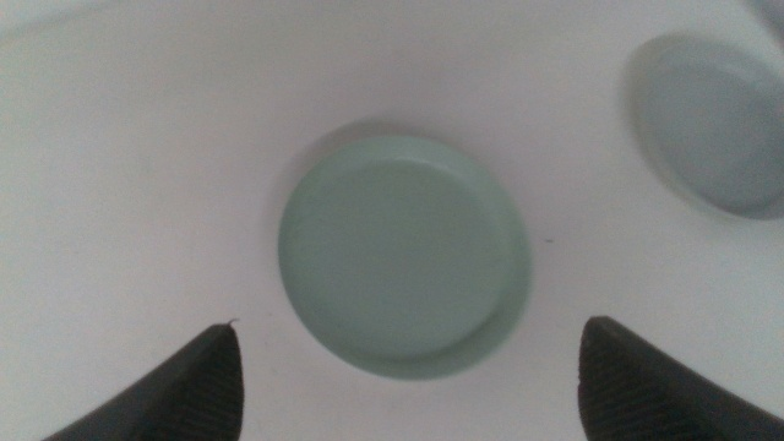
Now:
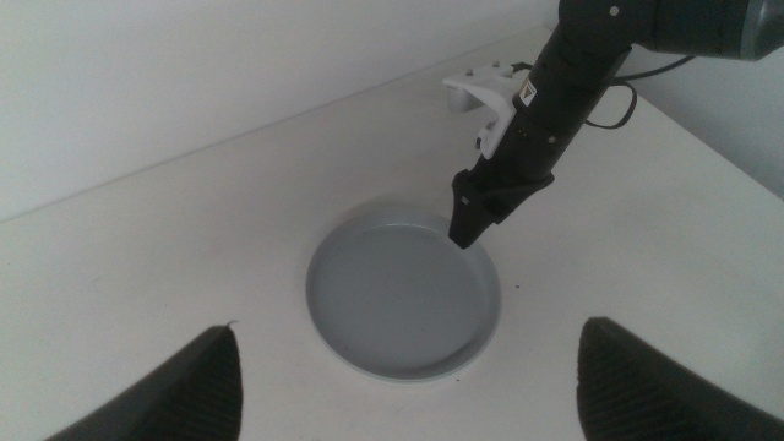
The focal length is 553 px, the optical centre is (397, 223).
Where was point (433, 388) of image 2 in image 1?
[444, 381]
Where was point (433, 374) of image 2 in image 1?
[446, 366]
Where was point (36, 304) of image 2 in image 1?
out of view
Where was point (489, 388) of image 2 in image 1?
[512, 380]
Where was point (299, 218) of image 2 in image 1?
[264, 140]
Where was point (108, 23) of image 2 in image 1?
out of view
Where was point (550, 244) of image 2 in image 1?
[586, 186]
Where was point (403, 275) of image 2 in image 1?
[406, 227]
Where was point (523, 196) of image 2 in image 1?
moved
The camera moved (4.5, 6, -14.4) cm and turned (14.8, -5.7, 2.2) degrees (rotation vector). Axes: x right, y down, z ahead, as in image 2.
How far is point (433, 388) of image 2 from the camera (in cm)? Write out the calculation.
In image 1: (444, 381)
Lens distortion: small
Corrected for the turn = (444, 381) rotated by (-14.8, 5.7, -2.2) degrees = (519, 553)
Shift in y = 553 - 388 = 165 px
Pixels from centre = 553 - 223 = 330 px
Depth = (focal length * move down - pixels from centre * move ahead) / shift = (553 * 6 - 330 * (-14.4)) / 165 = (3318 - (-4752)) / 165 = 8070 / 165 = 48.9 cm
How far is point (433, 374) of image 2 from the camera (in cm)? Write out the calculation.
In image 1: (446, 366)
Lens distortion: small
Corrected for the turn = (446, 366) rotated by (-14.8, 5.7, -2.2) degrees = (520, 534)
Shift in y = 534 - 374 = 160 px
Pixels from centre = 534 - 223 = 311 px
Depth = (focal length * move down - pixels from centre * move ahead) / shift = (553 * 6 - 311 * (-14.4)) / 160 = (3318 - (-4478.4)) / 160 = 7796.4 / 160 = 48.7 cm
